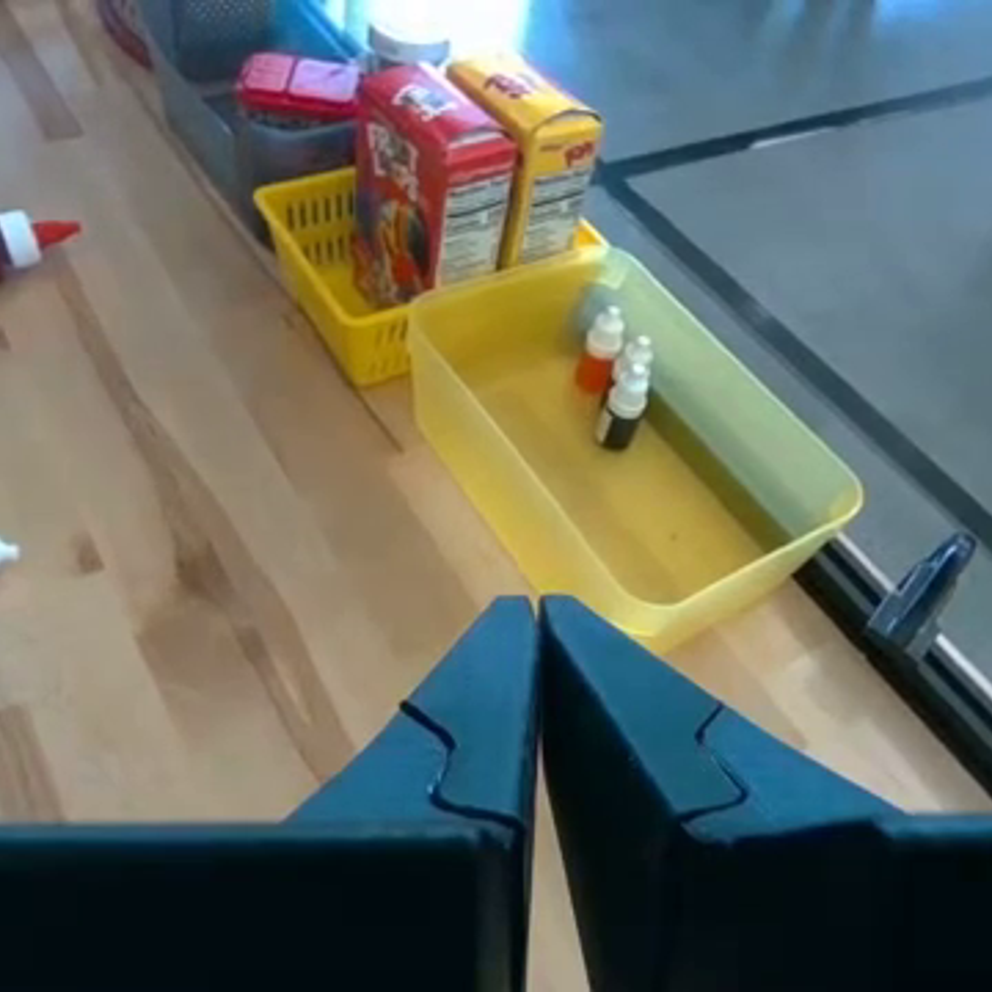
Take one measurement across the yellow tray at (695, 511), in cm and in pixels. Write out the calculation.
Real size ≈ 14.0 cm
Opposite edges: (501, 545), (712, 334)
Size in the image = √((712 - 501)² + (545 - 334)²) = 298 px
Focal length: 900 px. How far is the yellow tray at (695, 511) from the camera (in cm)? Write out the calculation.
Distance = focal length · real size / size in the image = 900 · 14.0 / 298 = 42.3 cm
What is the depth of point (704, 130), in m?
2.33
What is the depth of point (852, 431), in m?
1.70
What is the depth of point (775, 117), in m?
2.42
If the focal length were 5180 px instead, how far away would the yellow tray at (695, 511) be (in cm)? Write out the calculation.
Distance = focal length · real size / size in the image = 5180 · 14.0 / 298 = 243.4 cm
